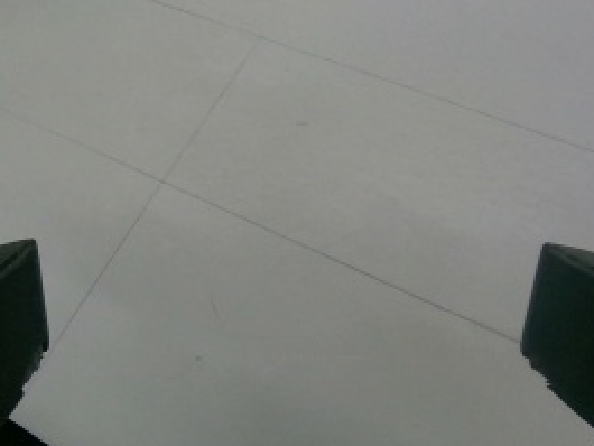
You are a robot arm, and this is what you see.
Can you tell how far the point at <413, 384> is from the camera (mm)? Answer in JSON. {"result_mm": 177}
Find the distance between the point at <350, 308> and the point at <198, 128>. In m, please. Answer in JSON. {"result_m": 0.104}
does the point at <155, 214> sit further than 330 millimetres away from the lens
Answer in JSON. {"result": false}
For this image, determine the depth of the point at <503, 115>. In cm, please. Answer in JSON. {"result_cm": 22.8}
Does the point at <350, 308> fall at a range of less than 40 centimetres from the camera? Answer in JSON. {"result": true}
